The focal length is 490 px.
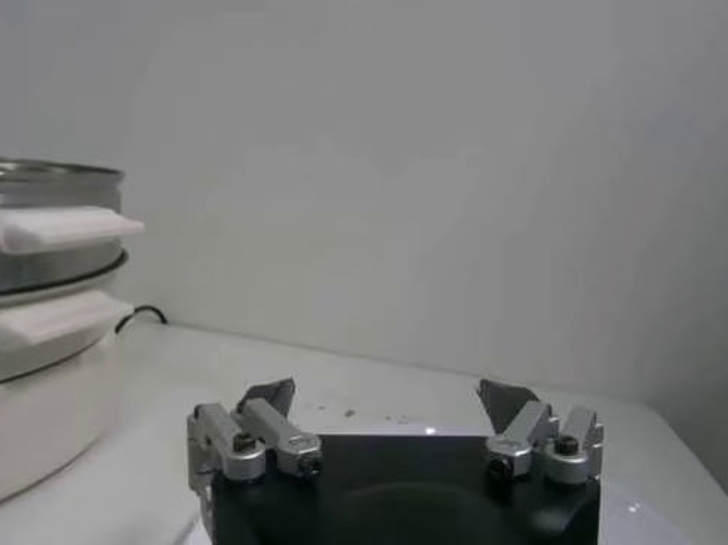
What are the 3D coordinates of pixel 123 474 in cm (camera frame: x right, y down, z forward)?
(-18.0, 15.1, 36.0)

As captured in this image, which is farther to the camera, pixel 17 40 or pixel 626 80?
pixel 17 40

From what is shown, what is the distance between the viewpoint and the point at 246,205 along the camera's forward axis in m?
0.640

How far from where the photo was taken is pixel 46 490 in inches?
13.21

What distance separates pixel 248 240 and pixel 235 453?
20.81 inches

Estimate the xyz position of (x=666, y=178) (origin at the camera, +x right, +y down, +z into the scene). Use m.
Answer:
(0.333, -0.104, 0.529)

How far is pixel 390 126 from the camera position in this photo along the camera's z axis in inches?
22.90

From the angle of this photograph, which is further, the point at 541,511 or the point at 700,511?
the point at 700,511

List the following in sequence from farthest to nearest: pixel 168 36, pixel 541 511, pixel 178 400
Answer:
pixel 168 36 → pixel 178 400 → pixel 541 511

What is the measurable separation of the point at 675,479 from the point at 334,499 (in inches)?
17.08

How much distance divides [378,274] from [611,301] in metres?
0.279

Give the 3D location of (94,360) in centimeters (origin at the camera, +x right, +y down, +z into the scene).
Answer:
(-20.9, 6.8, 37.4)

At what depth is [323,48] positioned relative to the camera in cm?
58.3

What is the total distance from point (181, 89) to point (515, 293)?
50.2 centimetres

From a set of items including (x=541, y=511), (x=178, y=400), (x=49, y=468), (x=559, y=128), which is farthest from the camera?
(x=559, y=128)

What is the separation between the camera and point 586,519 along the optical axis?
0.130 meters

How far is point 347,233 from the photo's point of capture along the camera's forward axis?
0.617m

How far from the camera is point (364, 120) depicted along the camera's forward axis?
1.928ft

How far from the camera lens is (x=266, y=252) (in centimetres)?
64.5

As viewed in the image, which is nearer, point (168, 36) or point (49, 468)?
point (49, 468)

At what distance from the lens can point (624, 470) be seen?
0.437 metres

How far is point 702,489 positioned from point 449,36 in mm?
515

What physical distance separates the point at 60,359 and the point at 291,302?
1.097ft
